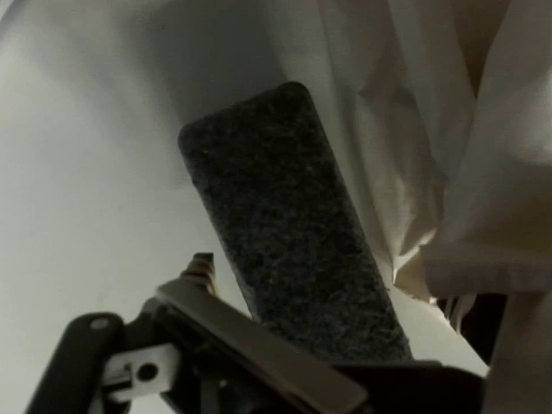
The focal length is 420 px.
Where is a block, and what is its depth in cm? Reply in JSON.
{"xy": [289, 219], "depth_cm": 15.5}
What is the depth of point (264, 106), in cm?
15.3
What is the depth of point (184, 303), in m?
0.111
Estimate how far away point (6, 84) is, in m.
0.180
